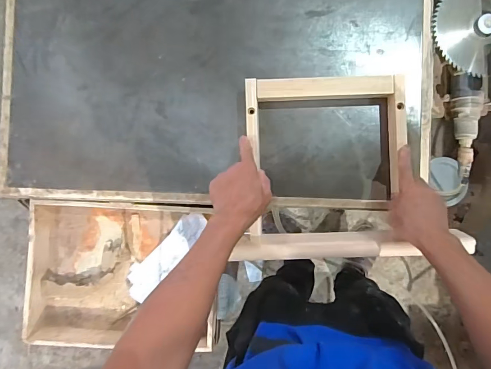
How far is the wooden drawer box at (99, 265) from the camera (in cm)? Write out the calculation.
Edges: (29, 211), (198, 211)
Real size ~ 35.3 cm
Size in the image = 198 - 29 = 169 px
Focal length ~ 360 px
Distance = focal length * real size / size in the image = 360 * 35.3 / 169 = 75.2 cm
